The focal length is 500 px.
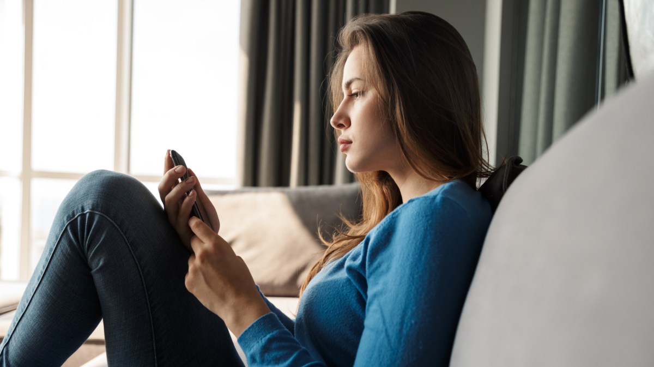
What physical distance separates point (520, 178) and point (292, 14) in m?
2.92

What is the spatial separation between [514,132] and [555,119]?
47 centimetres

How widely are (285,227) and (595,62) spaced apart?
1.34m

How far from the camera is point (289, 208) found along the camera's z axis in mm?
2205

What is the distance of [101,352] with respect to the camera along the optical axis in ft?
5.82

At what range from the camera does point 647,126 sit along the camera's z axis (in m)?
0.35

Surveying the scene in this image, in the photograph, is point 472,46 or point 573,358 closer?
point 573,358

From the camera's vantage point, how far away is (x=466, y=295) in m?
0.66

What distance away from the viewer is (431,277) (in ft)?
2.15

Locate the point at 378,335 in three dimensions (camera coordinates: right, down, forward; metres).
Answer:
(0.07, 0.20, 0.68)

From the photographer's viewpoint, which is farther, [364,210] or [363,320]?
[364,210]

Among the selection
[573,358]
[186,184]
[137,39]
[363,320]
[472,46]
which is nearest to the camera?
[573,358]

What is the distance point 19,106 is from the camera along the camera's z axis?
3.45m

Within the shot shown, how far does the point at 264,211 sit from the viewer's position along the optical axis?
2230 millimetres

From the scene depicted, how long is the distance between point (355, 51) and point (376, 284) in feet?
1.82

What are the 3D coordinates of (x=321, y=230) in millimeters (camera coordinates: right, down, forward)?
(-22, 200, 2156)

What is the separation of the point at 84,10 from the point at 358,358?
3.68 meters

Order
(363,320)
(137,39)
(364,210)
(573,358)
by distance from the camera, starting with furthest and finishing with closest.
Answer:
(137,39) → (364,210) → (363,320) → (573,358)

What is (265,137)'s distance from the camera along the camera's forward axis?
3.20 metres

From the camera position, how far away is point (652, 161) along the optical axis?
0.33m

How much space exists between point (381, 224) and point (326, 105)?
2.42 metres

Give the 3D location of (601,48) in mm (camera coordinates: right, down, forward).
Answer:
(939, -463, 1728)

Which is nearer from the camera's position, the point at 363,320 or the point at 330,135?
the point at 363,320
